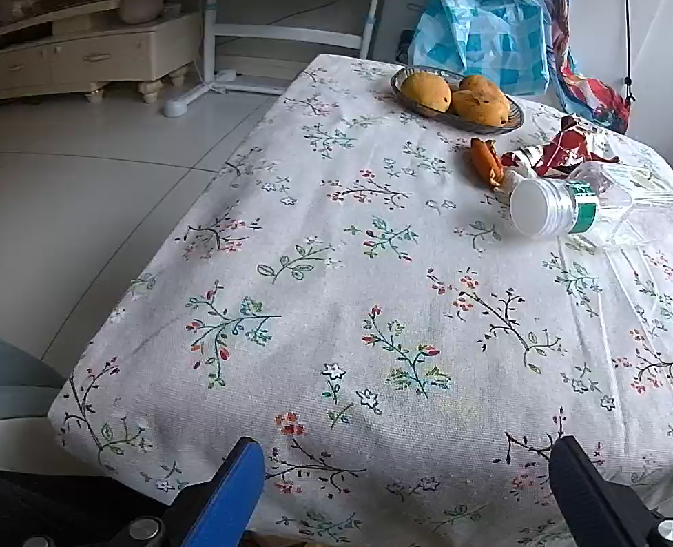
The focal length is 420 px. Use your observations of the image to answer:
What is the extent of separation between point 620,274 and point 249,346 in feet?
0.870

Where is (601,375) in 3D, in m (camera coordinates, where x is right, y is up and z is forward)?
(0.142, -0.053, 0.193)

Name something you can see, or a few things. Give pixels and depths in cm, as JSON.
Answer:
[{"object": "floral tablecloth", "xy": [408, 328], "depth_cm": 20.3}, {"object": "orange peel", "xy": [486, 160], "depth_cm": 33.1}, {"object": "red wrapper", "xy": [572, 146], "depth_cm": 36.0}]

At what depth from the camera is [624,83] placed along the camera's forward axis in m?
1.084

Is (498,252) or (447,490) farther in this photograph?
(498,252)

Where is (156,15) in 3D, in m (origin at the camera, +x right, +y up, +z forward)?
(-0.702, 0.972, 1.270)

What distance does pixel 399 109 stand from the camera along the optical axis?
0.411 metres

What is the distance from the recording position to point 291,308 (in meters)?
0.203

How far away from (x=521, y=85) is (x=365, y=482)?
4.004 ft

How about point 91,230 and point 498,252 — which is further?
point 91,230

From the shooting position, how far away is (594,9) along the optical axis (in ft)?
3.163

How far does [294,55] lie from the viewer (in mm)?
1513

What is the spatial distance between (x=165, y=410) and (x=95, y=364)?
5.0 cm

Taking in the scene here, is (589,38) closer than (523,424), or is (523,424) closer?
(523,424)

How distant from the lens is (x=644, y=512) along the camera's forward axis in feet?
0.200

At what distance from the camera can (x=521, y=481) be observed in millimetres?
160

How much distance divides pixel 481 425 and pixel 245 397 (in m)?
0.101

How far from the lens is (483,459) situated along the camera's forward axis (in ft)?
0.523
